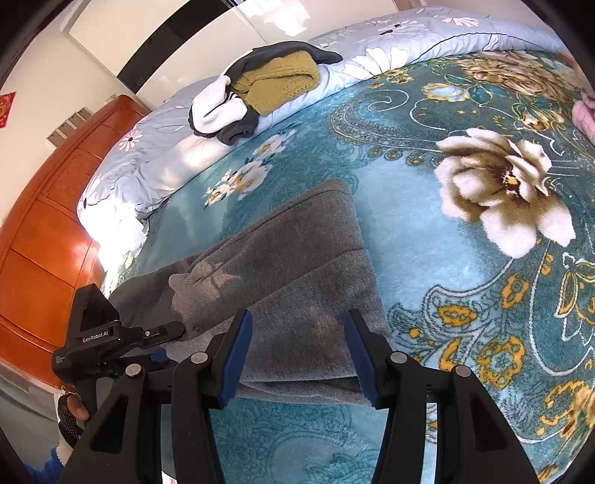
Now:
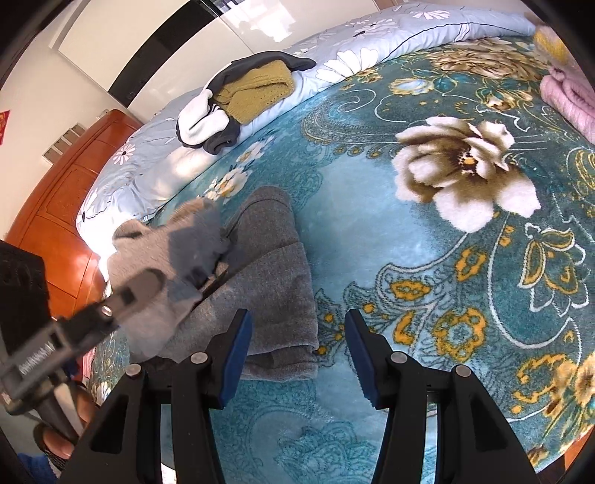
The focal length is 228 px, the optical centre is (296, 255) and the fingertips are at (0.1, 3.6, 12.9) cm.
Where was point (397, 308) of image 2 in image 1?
[444, 334]
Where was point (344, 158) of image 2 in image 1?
[380, 161]
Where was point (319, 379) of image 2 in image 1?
[356, 406]
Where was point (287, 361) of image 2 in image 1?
[328, 389]
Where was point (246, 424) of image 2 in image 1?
[267, 448]
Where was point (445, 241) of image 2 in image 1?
[492, 265]
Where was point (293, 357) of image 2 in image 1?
[338, 385]
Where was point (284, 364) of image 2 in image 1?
[323, 391]
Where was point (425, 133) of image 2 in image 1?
[467, 144]
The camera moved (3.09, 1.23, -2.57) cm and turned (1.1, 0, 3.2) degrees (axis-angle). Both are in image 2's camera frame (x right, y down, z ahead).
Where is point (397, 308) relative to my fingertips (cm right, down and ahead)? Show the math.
Match in image 1: (444, 334)
Lens distortion: too large to triangulate
Estimated depth ≈ 14.8 cm
Right of the camera ≈ 7.2 cm
Down from the camera ≈ 3.8 cm
From the fingertips = (right, down, depth) - fingertips = (7.2, 3.8, 14.8) - (0.1, 3.6, 12.9) = (7.1, 0.2, 1.9) cm
Is that point where the fingertips would close? no
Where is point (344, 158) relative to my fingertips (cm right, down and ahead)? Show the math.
Match in image 1: (380, 161)
Lens distortion: too large to triangulate
Estimated depth ≈ 25.6 cm
Right of the camera ≈ 5.8 cm
Down from the camera ≈ -11.9 cm
From the fingertips = (right, down, depth) - fingertips = (5.8, -11.9, 25.6) - (0.1, 3.6, 12.9) = (5.7, -15.5, 12.7) cm
Is that point where the fingertips would close? no
